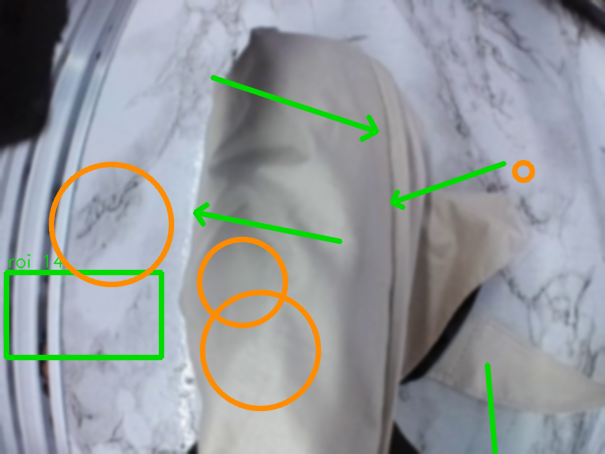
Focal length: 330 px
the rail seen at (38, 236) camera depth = 13cm
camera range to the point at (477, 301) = 11cm
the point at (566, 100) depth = 13cm
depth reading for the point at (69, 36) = 15cm
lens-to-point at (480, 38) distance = 14cm
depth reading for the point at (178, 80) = 14cm
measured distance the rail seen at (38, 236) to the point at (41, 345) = 5cm
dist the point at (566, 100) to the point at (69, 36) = 30cm
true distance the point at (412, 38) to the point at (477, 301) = 13cm
